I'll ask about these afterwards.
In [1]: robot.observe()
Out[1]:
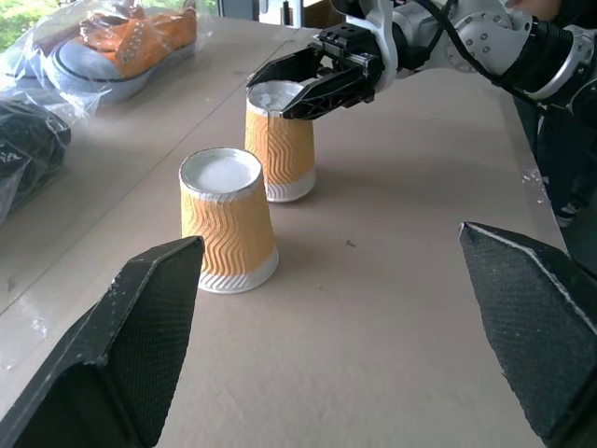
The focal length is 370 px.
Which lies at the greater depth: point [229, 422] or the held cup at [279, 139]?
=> held cup at [279, 139]
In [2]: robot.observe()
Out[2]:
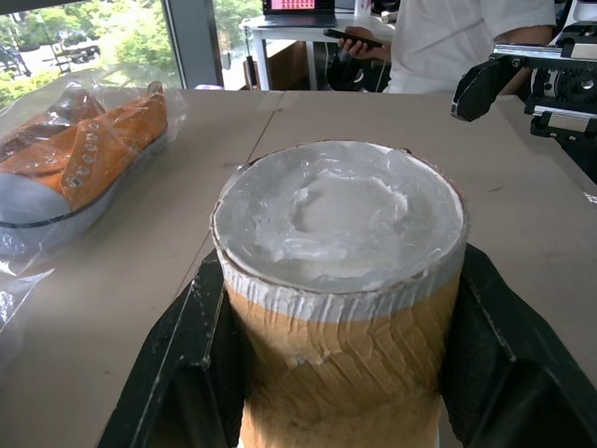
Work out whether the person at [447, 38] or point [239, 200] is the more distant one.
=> person at [447, 38]
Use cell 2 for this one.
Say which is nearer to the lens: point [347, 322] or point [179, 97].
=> point [347, 322]
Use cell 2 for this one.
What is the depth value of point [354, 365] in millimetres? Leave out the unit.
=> 61
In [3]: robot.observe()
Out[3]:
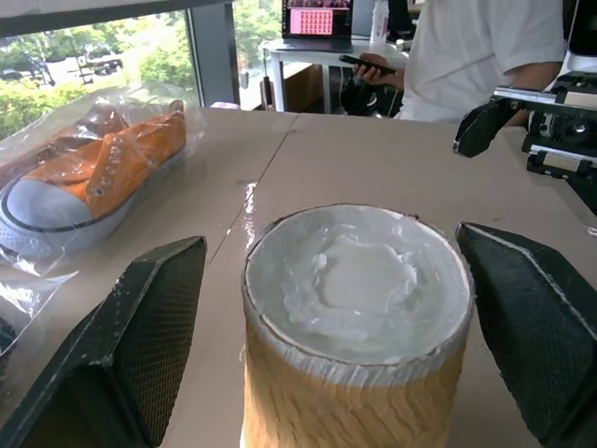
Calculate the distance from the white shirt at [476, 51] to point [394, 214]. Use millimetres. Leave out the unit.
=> 991
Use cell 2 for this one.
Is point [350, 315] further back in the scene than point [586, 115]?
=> No.
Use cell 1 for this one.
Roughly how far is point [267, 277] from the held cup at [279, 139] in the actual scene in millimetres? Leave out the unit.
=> 110
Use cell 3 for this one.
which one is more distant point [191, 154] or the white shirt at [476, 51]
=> white shirt at [476, 51]
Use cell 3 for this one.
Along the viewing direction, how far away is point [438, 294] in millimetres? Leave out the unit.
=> 76
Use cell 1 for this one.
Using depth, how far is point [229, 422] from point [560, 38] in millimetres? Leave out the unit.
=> 393
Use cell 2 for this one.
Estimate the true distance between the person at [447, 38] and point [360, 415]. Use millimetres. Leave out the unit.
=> 1028
